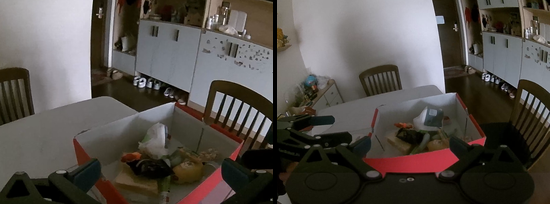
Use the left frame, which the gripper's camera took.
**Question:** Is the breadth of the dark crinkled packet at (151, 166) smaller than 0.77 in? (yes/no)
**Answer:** no

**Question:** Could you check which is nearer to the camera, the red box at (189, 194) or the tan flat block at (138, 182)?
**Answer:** The red box, by the look of it.

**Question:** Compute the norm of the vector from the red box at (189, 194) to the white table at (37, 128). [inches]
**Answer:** I'd say 18.3 in.

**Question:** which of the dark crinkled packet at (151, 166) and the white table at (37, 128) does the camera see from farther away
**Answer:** Looks like the white table.

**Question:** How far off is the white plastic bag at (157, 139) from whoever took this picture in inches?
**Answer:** 14.0 in or so.

